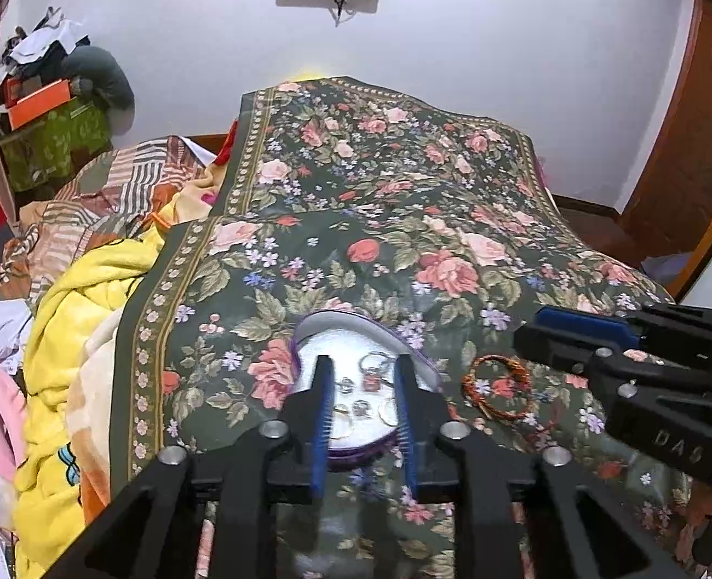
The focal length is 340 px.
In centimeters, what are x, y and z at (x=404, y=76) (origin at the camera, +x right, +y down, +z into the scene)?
(20.6, -92.8, 124.5)

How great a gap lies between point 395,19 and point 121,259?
1362mm

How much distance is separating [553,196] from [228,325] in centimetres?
206.8

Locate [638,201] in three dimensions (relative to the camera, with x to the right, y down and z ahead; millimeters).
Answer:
(1796, -551, 1520)

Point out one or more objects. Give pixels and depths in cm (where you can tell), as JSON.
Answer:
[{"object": "orange braided bracelet", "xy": [497, 386]}, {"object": "heart-shaped purple box", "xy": [360, 345], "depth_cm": 22.5}, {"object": "floral bedspread", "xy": [392, 213], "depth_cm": 36.6}, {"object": "wooden door", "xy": [710, 109]}, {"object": "yellow blanket", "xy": [75, 312]}]

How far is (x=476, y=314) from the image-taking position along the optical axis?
263 millimetres

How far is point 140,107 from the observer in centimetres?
116.0

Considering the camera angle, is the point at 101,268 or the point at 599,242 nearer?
the point at 101,268

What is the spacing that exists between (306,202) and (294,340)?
325 mm

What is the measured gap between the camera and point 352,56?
3.819 feet

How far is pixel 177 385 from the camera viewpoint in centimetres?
20.2

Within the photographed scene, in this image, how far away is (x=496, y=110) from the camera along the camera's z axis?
137.2 centimetres

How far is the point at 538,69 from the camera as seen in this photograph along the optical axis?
1.19 metres

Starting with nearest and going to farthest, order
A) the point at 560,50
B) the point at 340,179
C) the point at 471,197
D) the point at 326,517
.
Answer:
the point at 326,517, the point at 471,197, the point at 340,179, the point at 560,50

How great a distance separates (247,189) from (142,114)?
50.90 inches

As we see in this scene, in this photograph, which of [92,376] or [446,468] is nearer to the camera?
[446,468]

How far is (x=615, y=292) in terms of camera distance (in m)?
0.30

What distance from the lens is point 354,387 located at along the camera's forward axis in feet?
0.66
